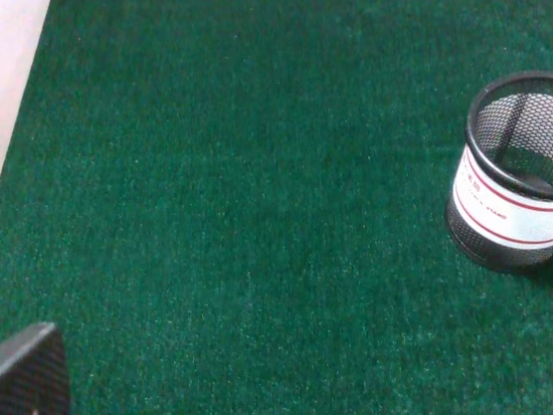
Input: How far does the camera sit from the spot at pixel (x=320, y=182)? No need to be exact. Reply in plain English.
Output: The camera is 0.44 m from the spot at pixel (x=320, y=182).
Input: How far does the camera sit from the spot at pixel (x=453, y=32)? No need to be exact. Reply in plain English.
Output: The camera is 0.51 m from the spot at pixel (x=453, y=32).
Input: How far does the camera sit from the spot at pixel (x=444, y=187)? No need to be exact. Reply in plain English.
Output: The camera is 0.43 m from the spot at pixel (x=444, y=187).
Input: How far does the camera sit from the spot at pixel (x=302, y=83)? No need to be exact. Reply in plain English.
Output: The camera is 0.49 m from the spot at pixel (x=302, y=83).
